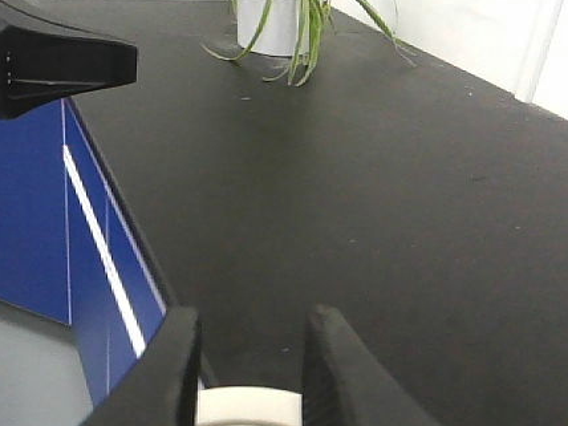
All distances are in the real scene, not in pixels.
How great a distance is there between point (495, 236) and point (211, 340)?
353 mm

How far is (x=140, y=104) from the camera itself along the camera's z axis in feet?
3.053

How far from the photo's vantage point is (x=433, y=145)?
0.918m

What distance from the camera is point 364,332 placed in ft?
1.794

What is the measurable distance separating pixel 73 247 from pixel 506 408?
1021 millimetres

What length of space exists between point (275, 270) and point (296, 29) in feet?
2.232

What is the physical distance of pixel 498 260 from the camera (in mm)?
672

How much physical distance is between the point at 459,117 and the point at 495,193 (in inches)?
9.94

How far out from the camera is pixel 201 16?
1401 mm

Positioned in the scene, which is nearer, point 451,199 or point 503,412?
point 503,412

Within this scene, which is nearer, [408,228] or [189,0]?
[408,228]

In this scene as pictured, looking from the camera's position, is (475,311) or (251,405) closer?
(251,405)

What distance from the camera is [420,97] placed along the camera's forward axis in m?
1.094

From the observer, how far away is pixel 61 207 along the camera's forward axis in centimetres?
135.5

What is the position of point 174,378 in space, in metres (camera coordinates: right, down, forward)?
(-0.015, 0.023, 0.092)

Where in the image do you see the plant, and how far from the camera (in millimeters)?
(271, 11), 1161 millimeters

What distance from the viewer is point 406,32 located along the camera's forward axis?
1.413 m

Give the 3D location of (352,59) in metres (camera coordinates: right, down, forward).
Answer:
(0.130, -0.293, 1.243)
